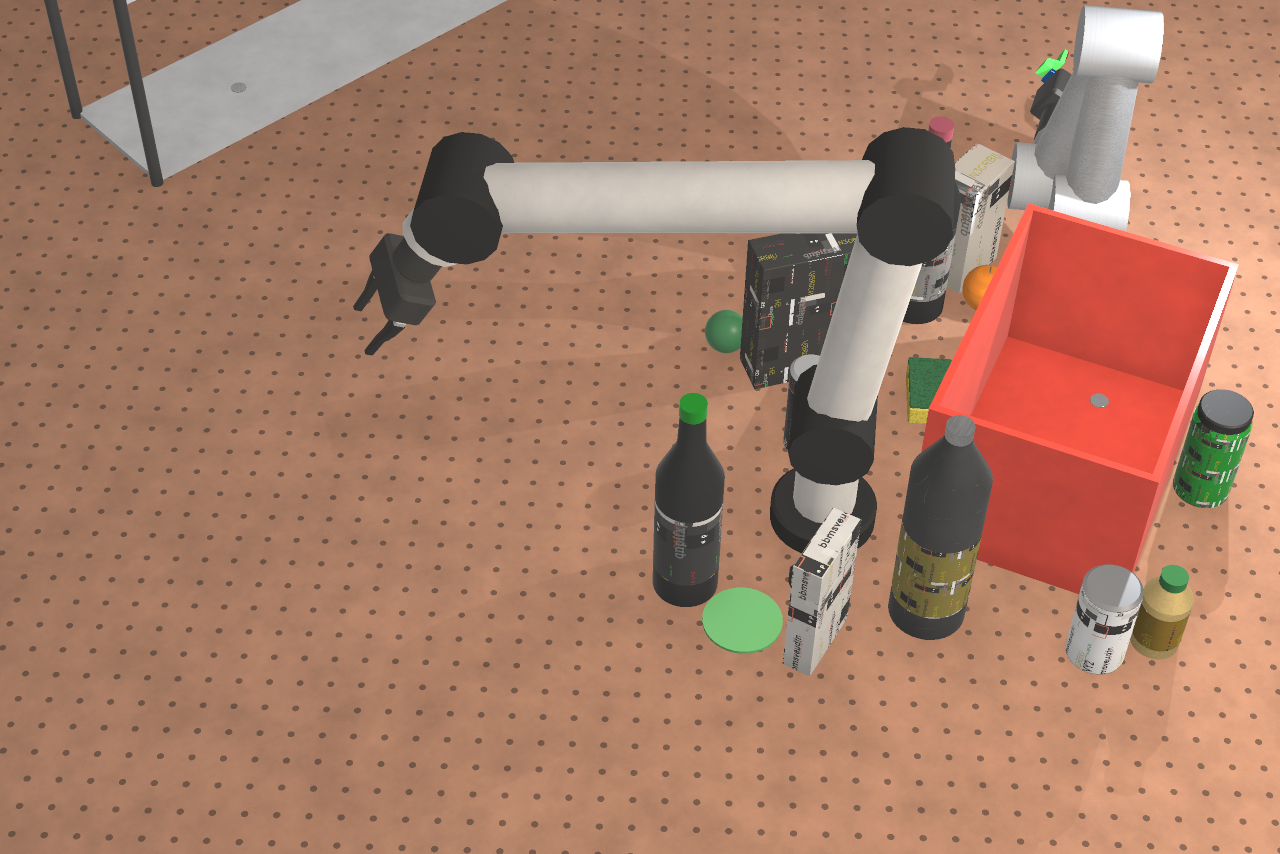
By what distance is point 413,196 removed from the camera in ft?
9.309

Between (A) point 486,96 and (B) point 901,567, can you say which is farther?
(A) point 486,96

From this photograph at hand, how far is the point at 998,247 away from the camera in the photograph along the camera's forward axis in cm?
278.2

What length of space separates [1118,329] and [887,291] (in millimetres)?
570

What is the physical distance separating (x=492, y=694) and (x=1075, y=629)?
0.650 metres

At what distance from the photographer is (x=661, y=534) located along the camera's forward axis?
228.5 centimetres

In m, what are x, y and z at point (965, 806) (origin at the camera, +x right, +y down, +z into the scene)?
(0.346, 0.403, 2.181)

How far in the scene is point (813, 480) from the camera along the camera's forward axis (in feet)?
7.627

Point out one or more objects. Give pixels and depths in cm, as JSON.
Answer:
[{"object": "jar", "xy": [1213, 448], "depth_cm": 238.8}, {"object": "box", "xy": [789, 300], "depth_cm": 249.5}]

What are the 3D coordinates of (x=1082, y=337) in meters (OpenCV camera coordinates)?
(0.562, -0.114, 2.609)

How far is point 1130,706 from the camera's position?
7.453 feet

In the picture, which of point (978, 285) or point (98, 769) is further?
point (978, 285)

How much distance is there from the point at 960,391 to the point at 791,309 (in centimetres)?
24.0

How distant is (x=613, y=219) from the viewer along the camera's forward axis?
211.1cm

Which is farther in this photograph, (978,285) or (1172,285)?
(978,285)

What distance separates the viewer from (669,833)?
7.067ft

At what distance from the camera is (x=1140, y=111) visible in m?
2.986

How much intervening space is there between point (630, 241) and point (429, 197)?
698mm
